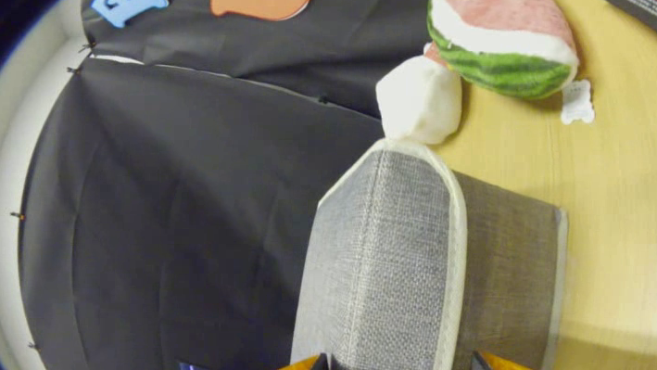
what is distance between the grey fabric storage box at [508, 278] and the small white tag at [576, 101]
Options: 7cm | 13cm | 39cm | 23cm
23cm
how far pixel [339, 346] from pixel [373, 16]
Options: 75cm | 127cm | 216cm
75cm
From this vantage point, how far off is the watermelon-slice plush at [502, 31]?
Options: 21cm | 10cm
21cm
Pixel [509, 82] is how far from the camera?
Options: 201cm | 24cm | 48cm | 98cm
24cm
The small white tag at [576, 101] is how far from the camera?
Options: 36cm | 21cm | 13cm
21cm
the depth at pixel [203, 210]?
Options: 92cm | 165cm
92cm
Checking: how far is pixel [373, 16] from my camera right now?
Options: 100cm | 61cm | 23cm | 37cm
61cm
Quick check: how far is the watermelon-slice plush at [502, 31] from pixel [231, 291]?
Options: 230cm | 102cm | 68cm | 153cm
102cm
